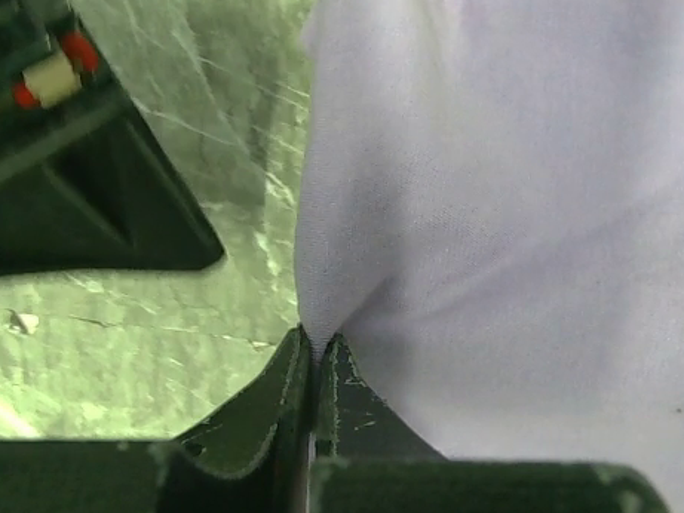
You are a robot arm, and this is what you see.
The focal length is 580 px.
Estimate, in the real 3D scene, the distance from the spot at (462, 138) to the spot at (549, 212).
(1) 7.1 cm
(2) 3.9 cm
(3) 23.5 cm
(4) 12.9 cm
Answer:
(2)
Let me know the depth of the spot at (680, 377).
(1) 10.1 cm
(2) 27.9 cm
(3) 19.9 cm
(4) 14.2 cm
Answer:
(3)
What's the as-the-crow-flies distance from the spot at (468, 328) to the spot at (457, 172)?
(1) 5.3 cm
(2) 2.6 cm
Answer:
(1)
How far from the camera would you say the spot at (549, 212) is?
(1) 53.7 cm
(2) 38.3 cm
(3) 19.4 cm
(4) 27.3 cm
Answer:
(3)
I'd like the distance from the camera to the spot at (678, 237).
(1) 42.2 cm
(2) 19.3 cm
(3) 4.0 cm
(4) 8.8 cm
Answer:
(2)
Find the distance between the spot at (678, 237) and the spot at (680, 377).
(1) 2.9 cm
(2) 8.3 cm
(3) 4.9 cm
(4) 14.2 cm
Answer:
(3)
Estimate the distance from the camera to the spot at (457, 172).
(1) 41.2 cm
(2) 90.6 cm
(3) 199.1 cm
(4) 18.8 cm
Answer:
(4)
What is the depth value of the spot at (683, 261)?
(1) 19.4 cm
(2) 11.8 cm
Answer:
(1)
